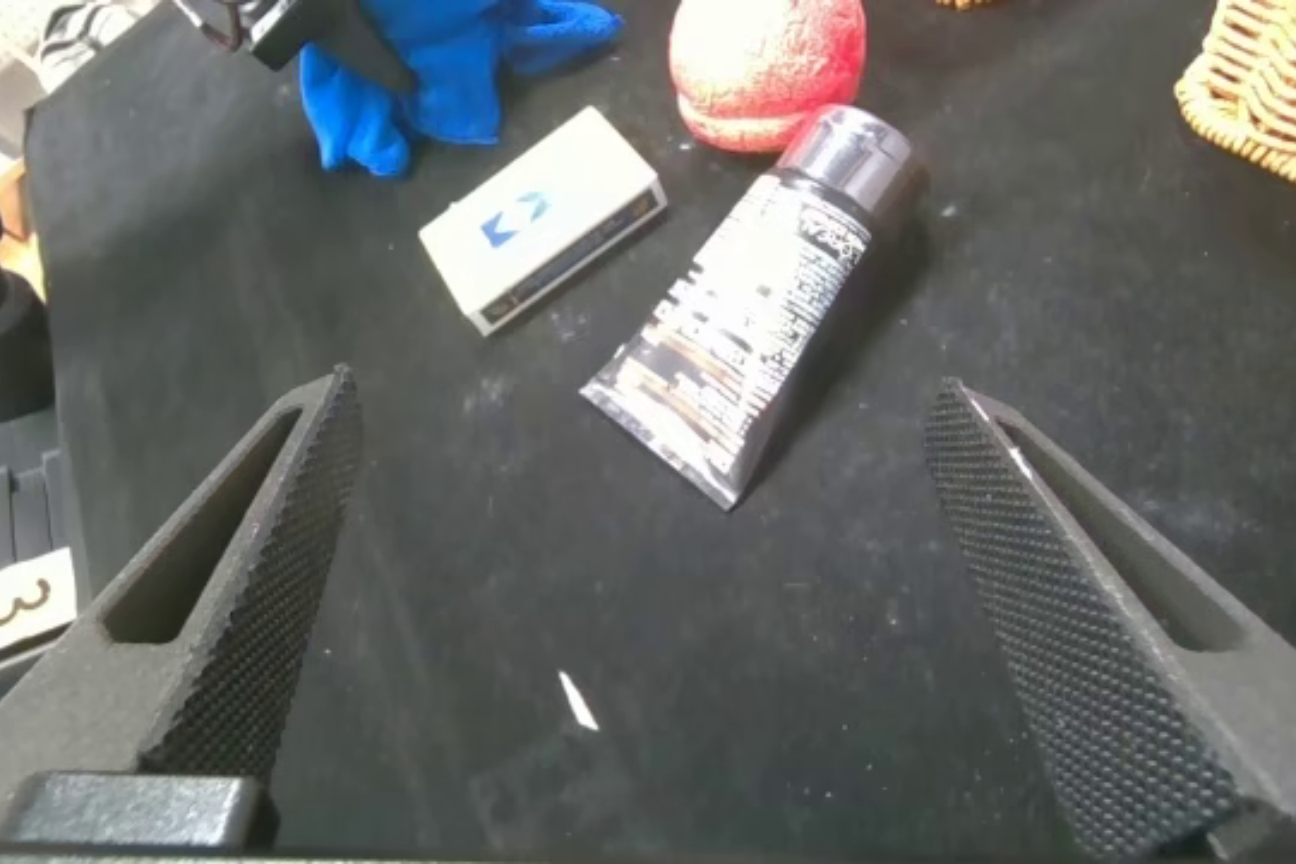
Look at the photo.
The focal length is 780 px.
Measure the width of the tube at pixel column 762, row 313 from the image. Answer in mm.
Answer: About 55 millimetres
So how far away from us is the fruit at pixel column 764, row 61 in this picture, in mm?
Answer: About 271 millimetres
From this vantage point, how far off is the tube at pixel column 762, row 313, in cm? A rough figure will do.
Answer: About 25 centimetres
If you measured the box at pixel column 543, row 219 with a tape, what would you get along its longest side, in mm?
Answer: About 98 millimetres
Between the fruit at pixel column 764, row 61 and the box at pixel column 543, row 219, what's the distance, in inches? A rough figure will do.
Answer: About 4 inches
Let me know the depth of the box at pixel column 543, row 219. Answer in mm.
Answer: About 328 millimetres
